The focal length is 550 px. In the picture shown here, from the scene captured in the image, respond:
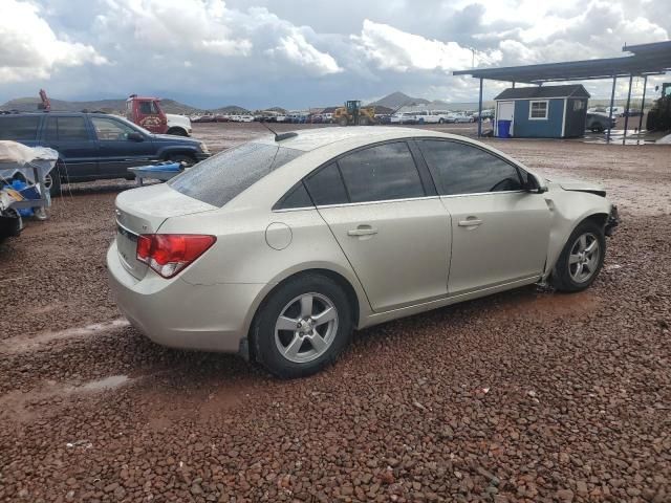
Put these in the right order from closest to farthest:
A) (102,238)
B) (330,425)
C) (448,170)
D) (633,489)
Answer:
(633,489) < (330,425) < (448,170) < (102,238)

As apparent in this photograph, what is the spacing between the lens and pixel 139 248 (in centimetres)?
328

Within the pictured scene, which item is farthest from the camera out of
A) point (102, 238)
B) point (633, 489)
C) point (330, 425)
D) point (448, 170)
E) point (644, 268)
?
point (102, 238)

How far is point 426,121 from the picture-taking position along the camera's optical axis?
211 ft

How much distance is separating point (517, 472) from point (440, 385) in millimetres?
862

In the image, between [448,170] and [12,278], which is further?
[12,278]

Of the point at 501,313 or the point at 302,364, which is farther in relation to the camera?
the point at 501,313

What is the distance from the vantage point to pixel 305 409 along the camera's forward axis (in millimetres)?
3191

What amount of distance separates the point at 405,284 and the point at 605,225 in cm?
247

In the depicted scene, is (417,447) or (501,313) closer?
(417,447)

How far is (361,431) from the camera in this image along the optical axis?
117 inches

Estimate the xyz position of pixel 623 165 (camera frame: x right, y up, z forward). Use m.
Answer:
(9.35, 2.81, 17.80)

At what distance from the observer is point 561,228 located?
4.67 m

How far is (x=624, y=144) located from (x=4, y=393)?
2966 cm

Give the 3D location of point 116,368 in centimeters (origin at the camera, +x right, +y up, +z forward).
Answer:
(-149, -80, 374)

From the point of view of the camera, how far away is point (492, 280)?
4332mm

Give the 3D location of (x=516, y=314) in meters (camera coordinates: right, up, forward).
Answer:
(1.50, -0.53, 4.56)

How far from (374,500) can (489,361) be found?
160 centimetres

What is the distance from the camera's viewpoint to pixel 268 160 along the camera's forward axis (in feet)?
12.3

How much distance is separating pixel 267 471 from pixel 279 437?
28cm

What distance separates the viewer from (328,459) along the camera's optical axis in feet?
9.04

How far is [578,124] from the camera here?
33.2 meters

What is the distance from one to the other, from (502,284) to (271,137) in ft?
7.21
